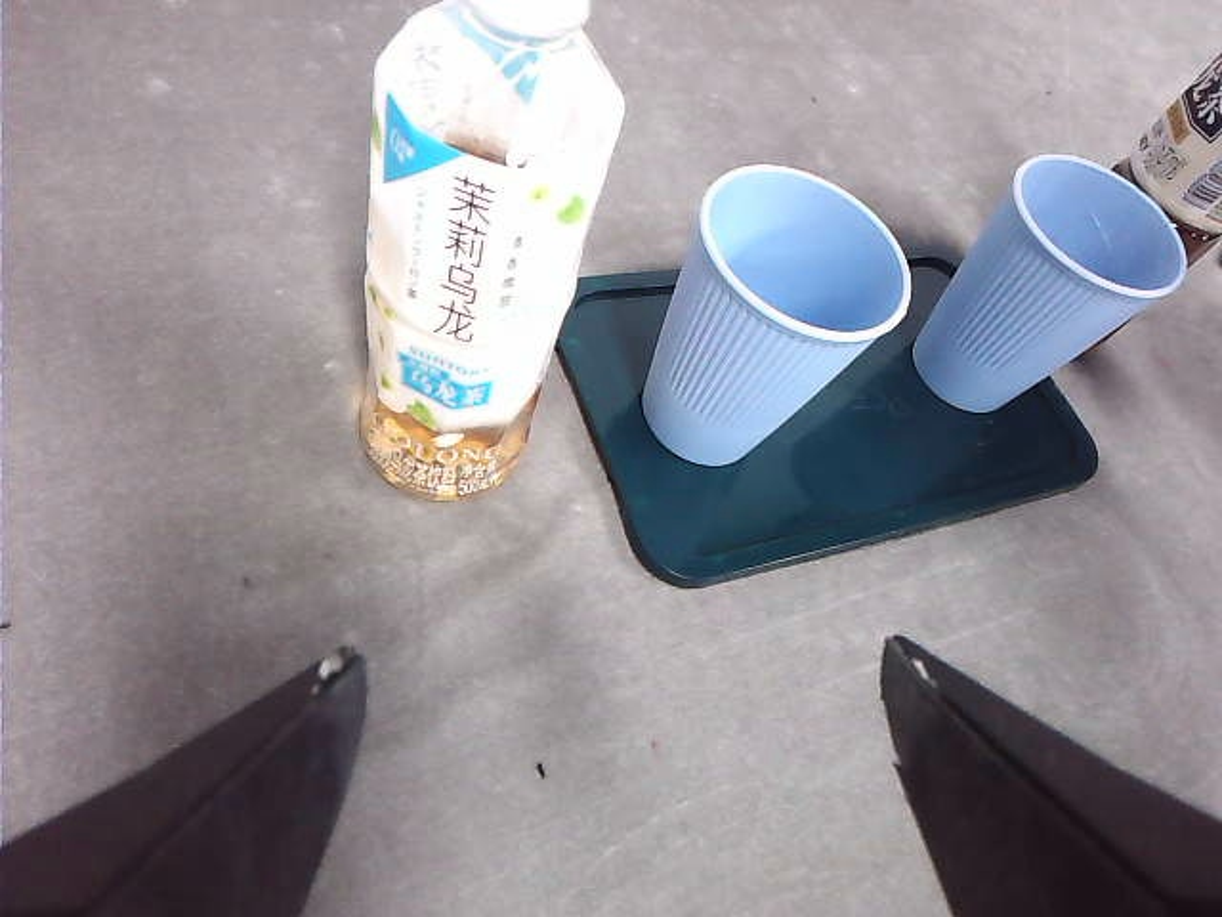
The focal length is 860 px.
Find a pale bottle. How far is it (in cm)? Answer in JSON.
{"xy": [476, 247], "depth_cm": 23.3}
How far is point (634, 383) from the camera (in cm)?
40.9
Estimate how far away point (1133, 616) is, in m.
0.430
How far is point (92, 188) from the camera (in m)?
0.383
